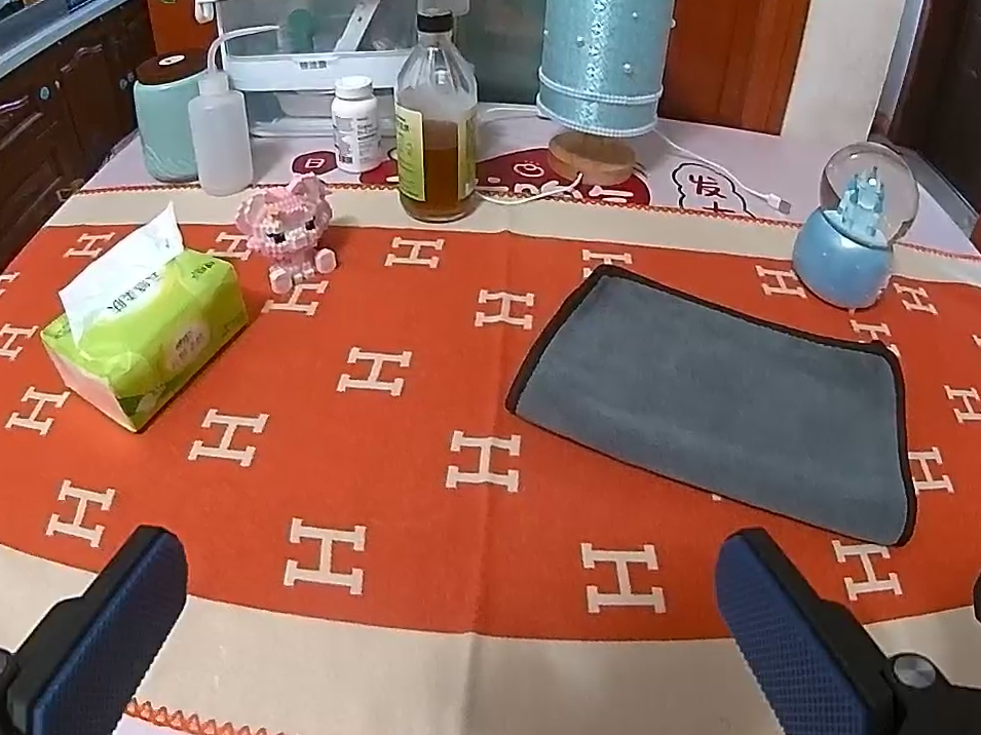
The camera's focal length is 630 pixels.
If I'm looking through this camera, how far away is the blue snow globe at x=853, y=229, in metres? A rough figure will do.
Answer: 0.48 m.
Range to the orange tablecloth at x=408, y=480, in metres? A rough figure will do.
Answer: 0.39 m.
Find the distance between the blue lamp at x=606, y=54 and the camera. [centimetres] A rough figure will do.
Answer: 55 cm.
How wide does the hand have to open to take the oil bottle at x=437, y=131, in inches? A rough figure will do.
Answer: 3 in.
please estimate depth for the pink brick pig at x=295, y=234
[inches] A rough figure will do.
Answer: 20 in.
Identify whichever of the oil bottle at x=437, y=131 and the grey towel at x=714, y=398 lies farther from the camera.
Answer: The oil bottle.
